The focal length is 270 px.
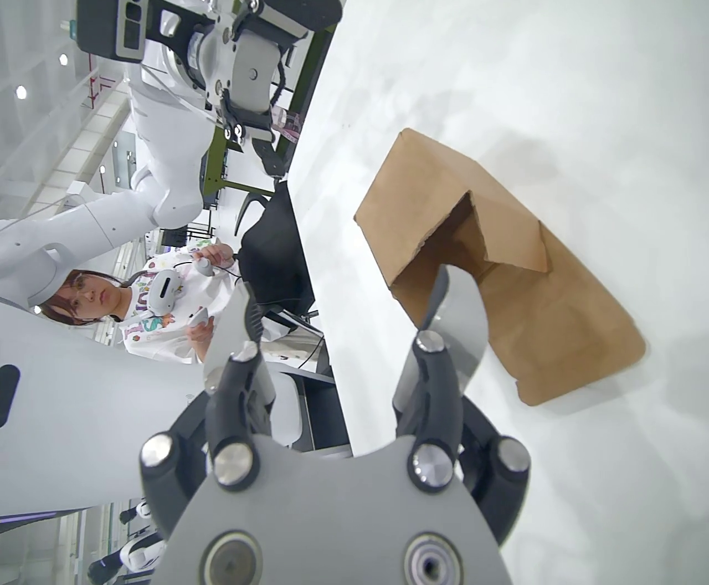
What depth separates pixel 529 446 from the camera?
0.565ft

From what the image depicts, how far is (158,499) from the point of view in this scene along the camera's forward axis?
55 mm

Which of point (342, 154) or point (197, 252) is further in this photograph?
point (197, 252)

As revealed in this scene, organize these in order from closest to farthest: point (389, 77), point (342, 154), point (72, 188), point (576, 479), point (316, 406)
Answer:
point (576, 479), point (389, 77), point (342, 154), point (316, 406), point (72, 188)

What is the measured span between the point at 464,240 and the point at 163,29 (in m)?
0.315

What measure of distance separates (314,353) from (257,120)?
2.991 ft

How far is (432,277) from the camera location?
21.4 centimetres

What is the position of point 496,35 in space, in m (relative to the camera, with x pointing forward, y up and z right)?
(0.209, 0.206, 0.125)

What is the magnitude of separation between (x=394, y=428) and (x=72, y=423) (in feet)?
1.284

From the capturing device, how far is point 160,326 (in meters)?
0.811

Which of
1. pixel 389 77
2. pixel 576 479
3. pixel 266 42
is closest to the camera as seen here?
pixel 576 479

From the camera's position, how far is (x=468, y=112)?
0.233 meters

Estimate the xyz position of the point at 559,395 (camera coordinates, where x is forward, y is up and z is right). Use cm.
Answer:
(16.0, -7.6, 13.5)

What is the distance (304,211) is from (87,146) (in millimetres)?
6564

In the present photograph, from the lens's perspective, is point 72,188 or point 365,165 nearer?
point 365,165

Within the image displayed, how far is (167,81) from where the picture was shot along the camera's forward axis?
27.5 centimetres

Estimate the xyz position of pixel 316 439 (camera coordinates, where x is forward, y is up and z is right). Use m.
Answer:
(0.675, -0.424, -0.086)

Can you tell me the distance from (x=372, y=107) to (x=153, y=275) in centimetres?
90.3

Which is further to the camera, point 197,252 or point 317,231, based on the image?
point 197,252

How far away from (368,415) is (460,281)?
306mm

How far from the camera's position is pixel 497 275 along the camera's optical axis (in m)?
0.201

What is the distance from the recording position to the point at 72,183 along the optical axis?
13.401ft

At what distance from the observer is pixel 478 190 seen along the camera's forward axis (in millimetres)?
147
